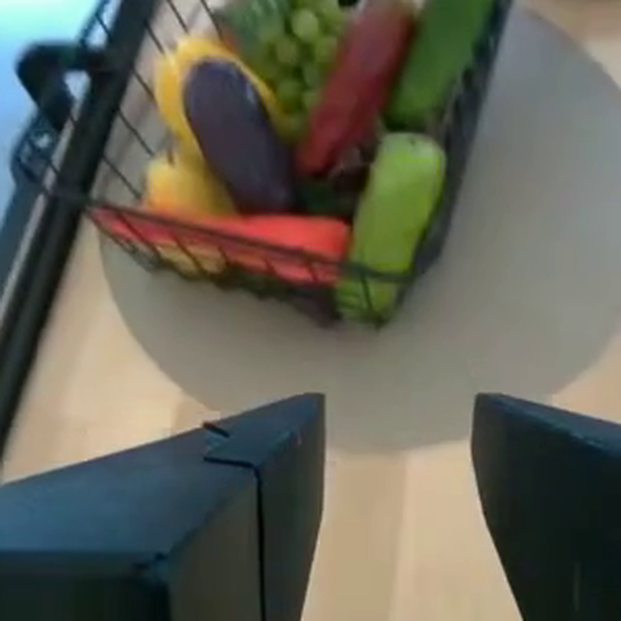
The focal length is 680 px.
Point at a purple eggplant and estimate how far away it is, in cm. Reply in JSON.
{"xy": [241, 146], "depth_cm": 36.1}
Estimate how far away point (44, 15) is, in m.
1.710
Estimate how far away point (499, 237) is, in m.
0.446
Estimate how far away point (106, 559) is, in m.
0.041
